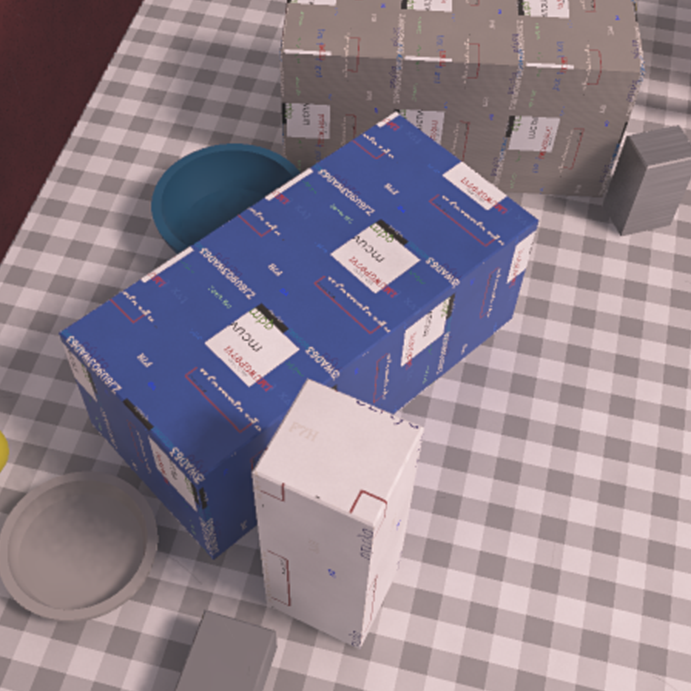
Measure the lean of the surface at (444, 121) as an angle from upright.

0°

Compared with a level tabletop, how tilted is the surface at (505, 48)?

0°

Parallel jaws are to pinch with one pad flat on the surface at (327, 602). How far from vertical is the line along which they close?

90°

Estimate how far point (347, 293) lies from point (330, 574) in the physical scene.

4.6 inches

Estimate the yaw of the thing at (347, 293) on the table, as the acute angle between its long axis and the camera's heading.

45°

